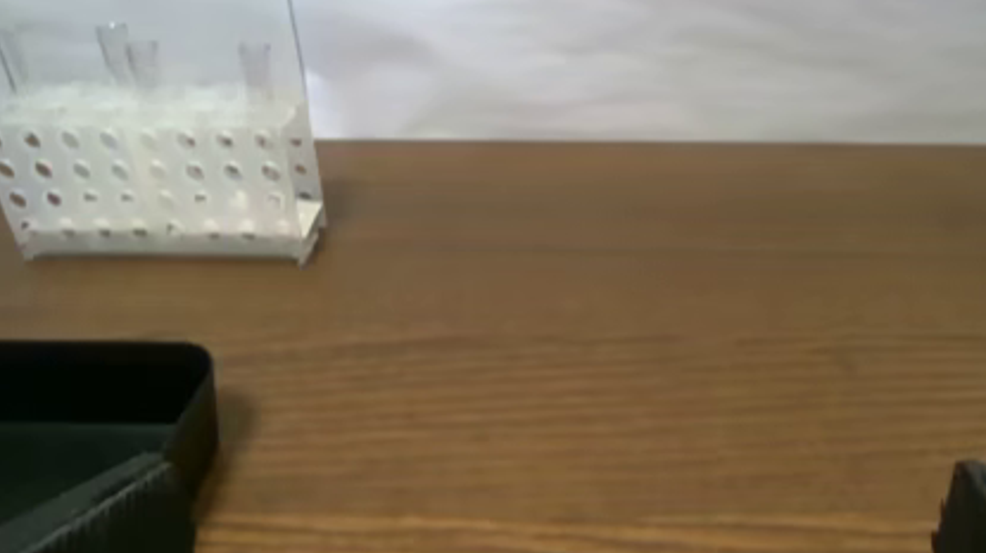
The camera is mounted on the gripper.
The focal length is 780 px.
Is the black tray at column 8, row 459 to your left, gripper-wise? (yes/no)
Yes.
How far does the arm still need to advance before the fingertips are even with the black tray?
18.0 centimetres.
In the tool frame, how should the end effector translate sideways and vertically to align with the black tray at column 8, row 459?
Left 24.6 centimetres, down 16.0 centimetres.
